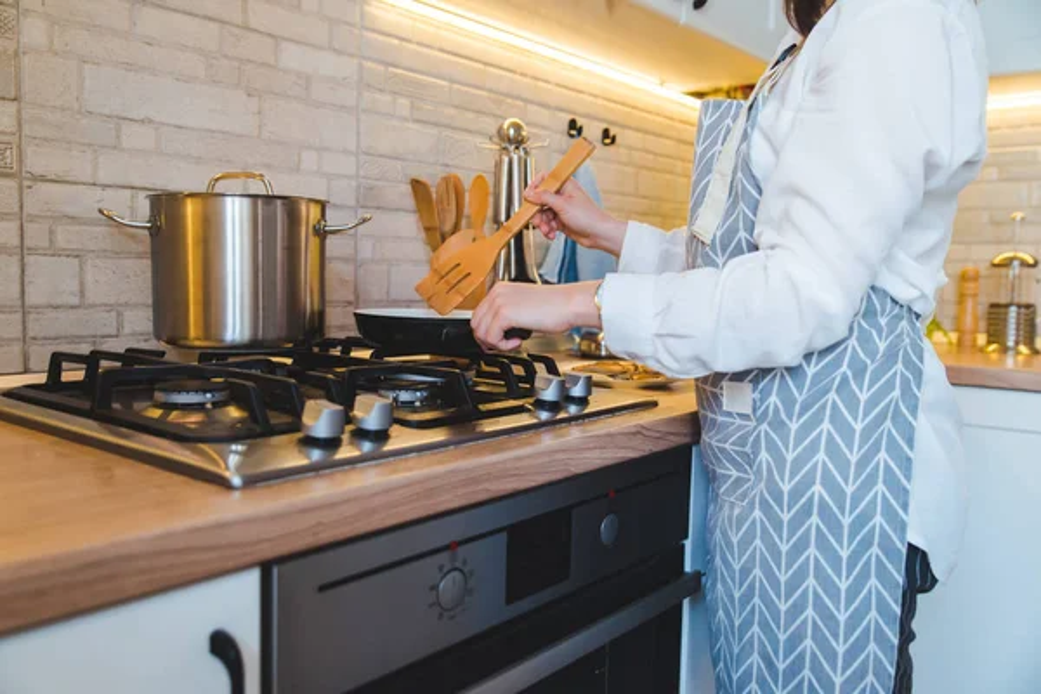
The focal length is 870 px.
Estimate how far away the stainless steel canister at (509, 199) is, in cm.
168.1
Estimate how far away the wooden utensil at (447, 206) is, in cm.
155.7
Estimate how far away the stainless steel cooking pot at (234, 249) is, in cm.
111.4
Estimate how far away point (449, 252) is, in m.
1.327
